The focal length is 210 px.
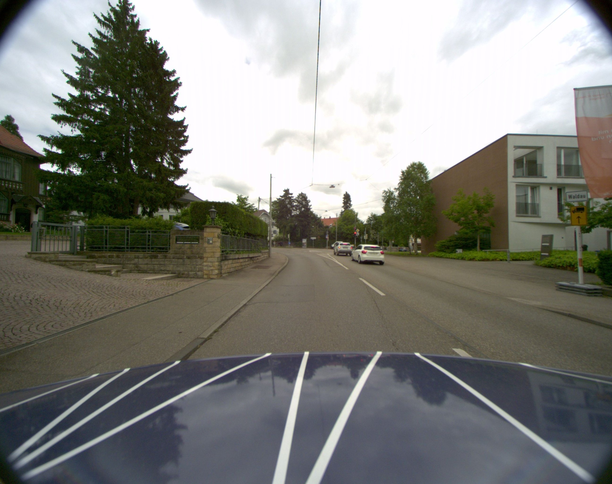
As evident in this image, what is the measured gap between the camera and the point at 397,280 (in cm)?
930

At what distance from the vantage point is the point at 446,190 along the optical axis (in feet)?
83.0

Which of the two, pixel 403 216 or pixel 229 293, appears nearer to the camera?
pixel 229 293

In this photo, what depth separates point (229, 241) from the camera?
1001 centimetres

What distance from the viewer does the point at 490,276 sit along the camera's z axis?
10661 mm

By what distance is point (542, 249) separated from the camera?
12.2 meters

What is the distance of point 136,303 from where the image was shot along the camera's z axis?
5.52m

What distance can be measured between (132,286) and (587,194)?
1425cm

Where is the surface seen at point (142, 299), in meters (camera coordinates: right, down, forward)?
(-4.46, 1.50, 5.83)

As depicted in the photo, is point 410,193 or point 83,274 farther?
point 410,193

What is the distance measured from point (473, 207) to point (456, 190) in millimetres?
7757

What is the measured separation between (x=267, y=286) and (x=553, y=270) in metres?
14.3

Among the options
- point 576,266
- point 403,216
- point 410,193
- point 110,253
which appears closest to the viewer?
point 110,253

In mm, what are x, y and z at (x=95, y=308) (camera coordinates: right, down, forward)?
(-4810, 1445, 4873)

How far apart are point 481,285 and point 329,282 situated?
235 inches

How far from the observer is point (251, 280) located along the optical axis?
943cm

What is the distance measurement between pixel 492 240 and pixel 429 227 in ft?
21.9

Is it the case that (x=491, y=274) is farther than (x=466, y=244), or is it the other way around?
(x=466, y=244)

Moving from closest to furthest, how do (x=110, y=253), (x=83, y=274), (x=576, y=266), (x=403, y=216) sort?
1. (x=83, y=274)
2. (x=110, y=253)
3. (x=576, y=266)
4. (x=403, y=216)

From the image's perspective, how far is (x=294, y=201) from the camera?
211 feet

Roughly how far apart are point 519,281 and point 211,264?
12.8 meters

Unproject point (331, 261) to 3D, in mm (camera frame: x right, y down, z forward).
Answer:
(2051, 1429, 18482)

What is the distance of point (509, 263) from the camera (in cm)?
1437
